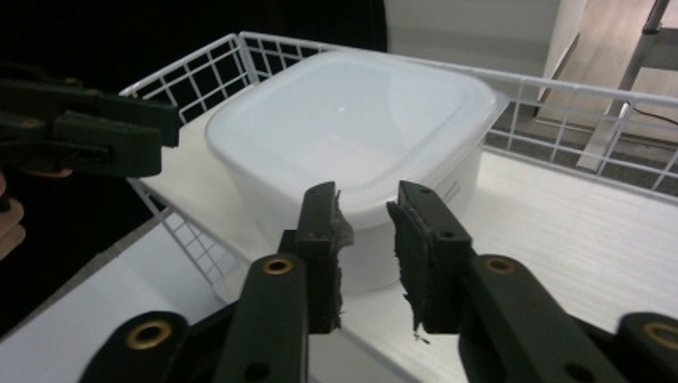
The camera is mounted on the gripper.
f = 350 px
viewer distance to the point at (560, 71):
178.2 cm
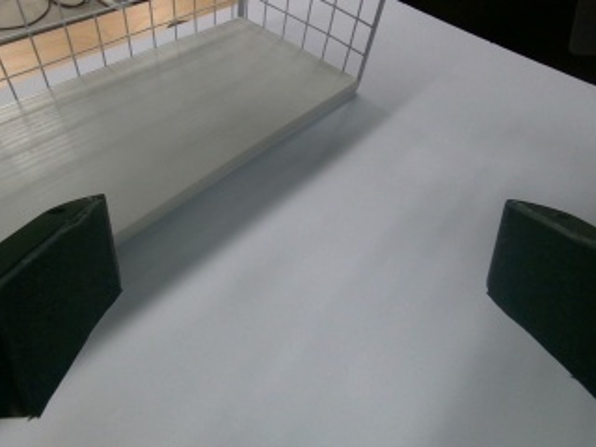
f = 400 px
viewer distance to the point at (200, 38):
37.9 cm
